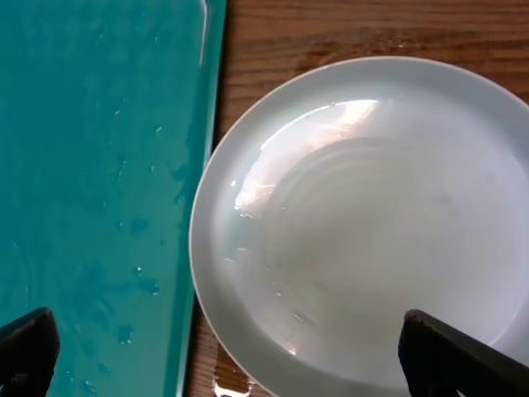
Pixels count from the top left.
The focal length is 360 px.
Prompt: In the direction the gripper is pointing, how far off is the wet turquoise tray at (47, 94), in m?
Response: ~0.18 m.

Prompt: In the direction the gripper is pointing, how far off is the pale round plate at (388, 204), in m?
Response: ~0.10 m.

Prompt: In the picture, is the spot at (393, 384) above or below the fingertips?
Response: Below.

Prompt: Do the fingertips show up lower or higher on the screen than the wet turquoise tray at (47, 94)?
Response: Lower.

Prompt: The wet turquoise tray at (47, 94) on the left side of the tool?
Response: Yes.

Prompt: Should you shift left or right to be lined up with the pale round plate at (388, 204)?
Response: Right.

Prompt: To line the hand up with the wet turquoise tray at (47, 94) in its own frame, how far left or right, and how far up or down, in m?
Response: Left 0.12 m; up 0.03 m.

